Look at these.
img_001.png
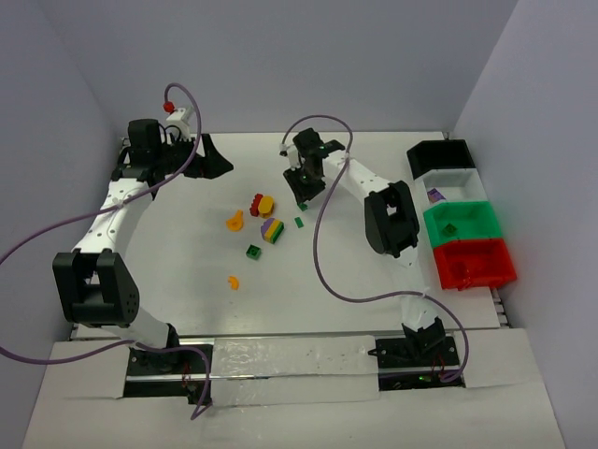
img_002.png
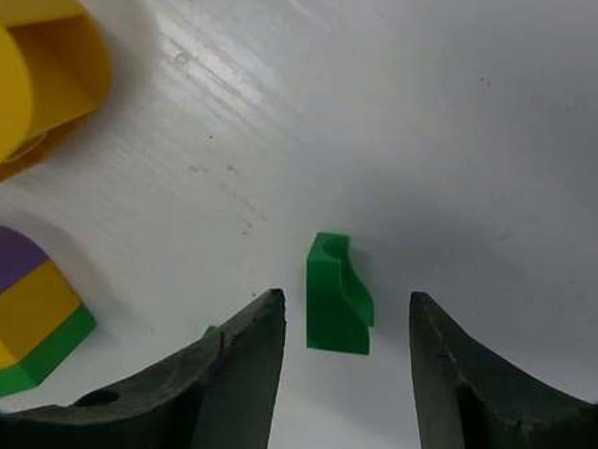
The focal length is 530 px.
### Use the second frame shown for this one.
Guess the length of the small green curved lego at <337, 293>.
3.4cm

